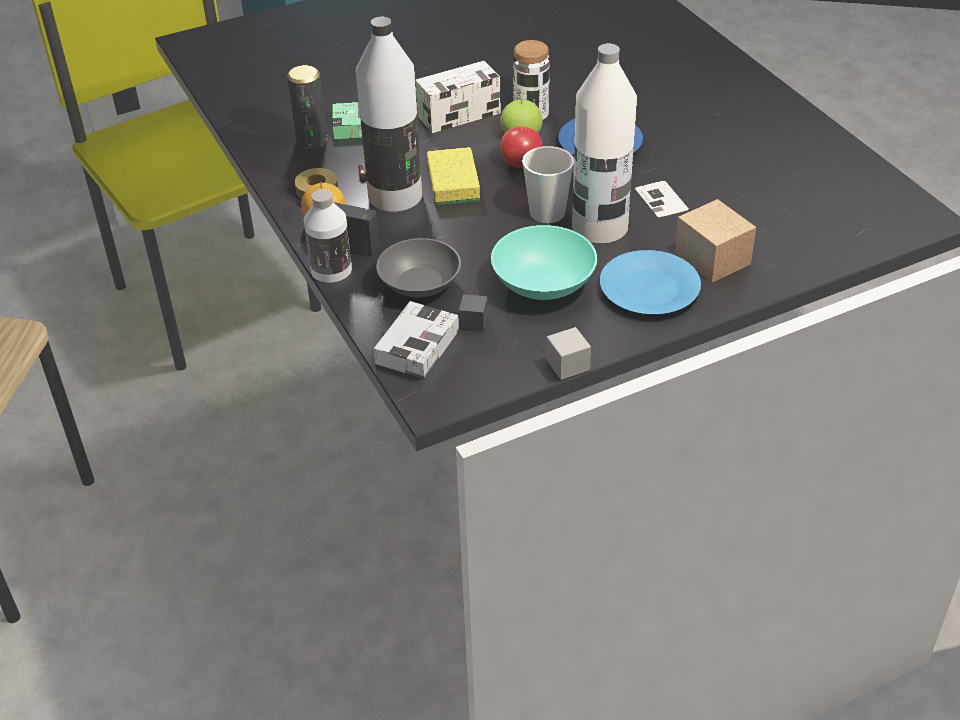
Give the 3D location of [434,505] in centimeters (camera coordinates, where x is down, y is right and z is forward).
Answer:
(32.1, -10.0, 289.2)

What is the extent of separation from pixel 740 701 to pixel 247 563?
1085mm

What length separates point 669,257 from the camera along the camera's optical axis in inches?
77.78

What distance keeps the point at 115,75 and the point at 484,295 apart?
1574 millimetres

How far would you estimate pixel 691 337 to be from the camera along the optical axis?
6.150 ft

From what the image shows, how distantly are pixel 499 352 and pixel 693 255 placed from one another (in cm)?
34.5

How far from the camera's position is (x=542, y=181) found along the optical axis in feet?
6.573

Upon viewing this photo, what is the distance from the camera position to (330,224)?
1.908 meters

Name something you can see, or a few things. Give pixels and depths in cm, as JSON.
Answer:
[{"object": "card", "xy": [661, 199], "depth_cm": 210.7}, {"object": "block", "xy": [568, 353], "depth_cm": 177.9}]

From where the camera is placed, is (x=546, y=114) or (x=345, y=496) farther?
(x=345, y=496)

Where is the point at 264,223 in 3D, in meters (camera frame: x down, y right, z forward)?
(-0.382, -0.602, 3.666)

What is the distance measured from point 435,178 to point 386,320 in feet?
1.045

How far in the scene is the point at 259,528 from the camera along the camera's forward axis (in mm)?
2855

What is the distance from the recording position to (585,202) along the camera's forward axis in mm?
1987

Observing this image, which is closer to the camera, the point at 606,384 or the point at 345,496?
the point at 345,496

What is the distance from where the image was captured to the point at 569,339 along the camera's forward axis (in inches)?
70.83

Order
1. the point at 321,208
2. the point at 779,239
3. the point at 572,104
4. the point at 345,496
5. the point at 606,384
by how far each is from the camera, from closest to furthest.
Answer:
1. the point at 321,208
2. the point at 779,239
3. the point at 572,104
4. the point at 345,496
5. the point at 606,384

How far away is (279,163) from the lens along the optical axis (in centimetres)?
220.7
